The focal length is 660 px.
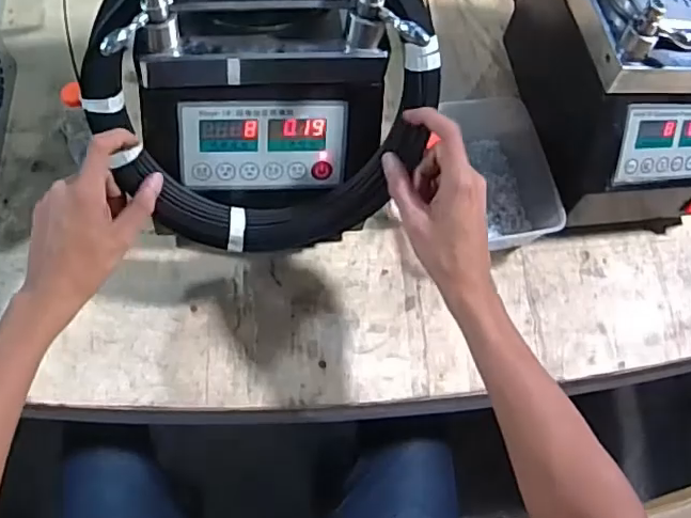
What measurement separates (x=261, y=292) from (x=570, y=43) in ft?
1.41

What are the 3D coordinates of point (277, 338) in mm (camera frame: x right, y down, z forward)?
(-68, 81, 668)

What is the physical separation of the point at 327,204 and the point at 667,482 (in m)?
1.47

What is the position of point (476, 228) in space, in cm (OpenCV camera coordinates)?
(10.9, -2.3, 53.7)

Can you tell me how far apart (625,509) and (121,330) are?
0.50m

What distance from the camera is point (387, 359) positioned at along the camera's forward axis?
2.216 feet

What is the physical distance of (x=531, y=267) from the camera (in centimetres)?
73.9

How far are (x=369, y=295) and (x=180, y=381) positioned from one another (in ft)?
0.71

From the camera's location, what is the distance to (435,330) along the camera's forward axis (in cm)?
69.6

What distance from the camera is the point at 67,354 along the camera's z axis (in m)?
0.63

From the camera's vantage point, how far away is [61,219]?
0.48m

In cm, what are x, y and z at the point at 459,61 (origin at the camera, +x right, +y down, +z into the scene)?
(15.9, -25.8, 85.0)

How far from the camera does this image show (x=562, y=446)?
18.14 inches

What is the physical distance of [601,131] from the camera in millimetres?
631

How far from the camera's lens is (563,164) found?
690 millimetres

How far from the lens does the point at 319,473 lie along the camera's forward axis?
4.445 feet
